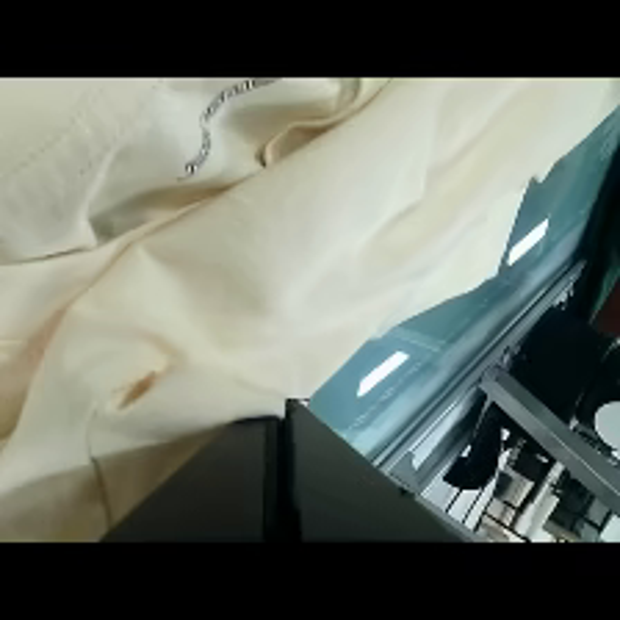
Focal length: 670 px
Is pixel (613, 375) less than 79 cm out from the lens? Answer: Yes.
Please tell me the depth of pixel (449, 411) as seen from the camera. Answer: Maybe 58.9 cm.
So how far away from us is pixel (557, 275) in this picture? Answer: Its depth is about 70.5 cm.
